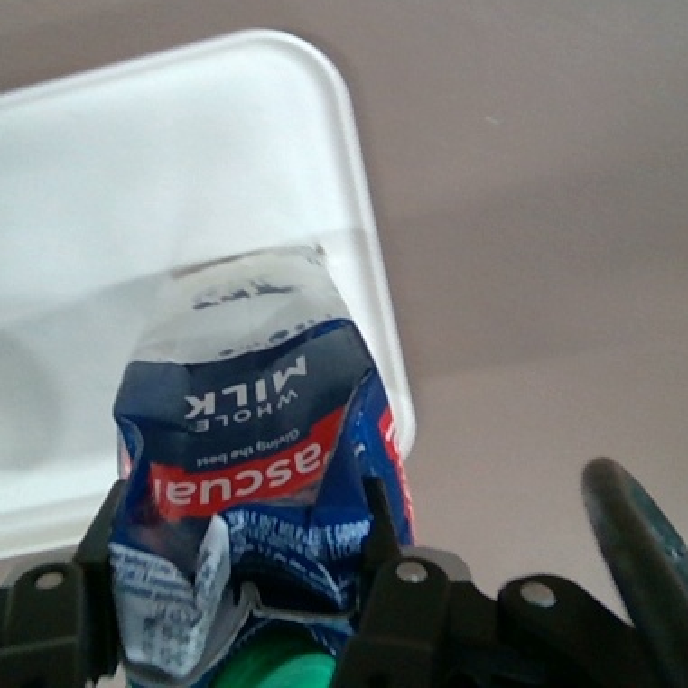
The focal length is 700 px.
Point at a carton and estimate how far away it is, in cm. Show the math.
Pixel: (253, 427)
Edge pixels: (125, 488), (393, 440)
Apparent size = sqrt((393 - 125)^2 + (488 - 440)^2) = 272 px
Actual size ≈ 5.9 cm
Distance = focal length * actual size / apparent size = 700 * 5.9 / 272 = 15.2 cm
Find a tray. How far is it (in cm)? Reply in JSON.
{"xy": [73, 183], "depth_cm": 29.5}
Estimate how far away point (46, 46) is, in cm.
27.9
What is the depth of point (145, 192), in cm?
29.7
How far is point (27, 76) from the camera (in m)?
0.283
